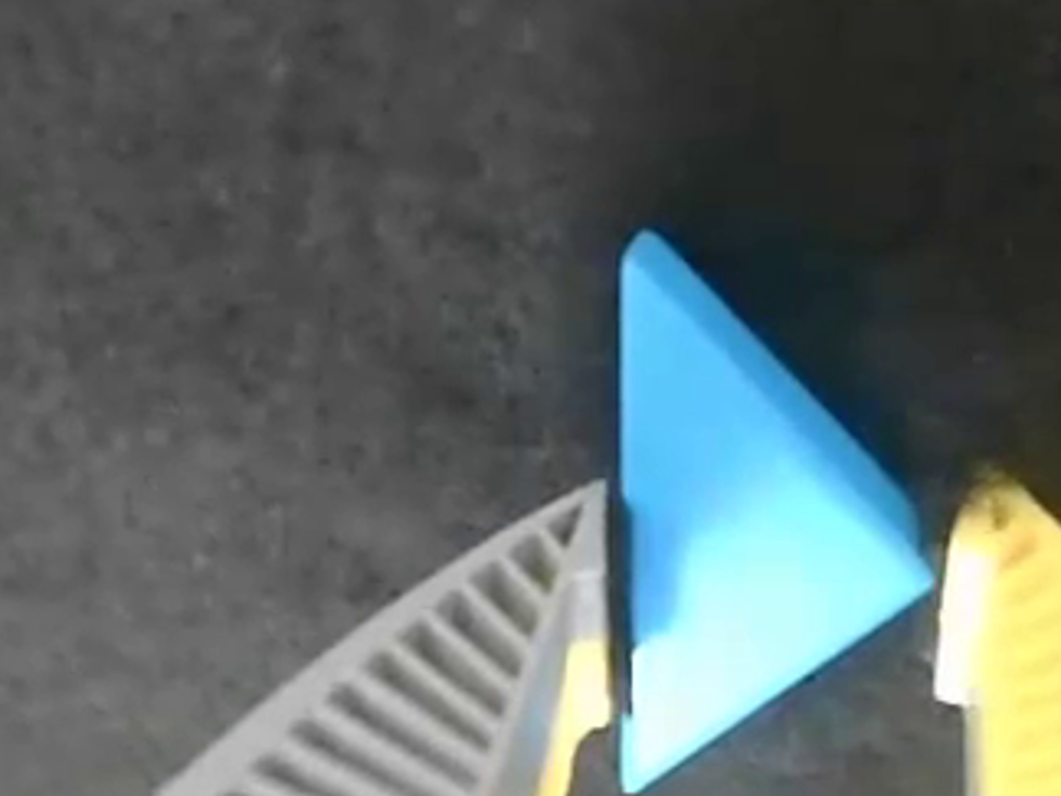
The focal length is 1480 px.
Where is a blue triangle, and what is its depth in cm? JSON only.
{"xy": [774, 551], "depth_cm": 12.2}
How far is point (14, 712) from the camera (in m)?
0.15
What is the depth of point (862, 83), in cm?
11.3
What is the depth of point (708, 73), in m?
0.11
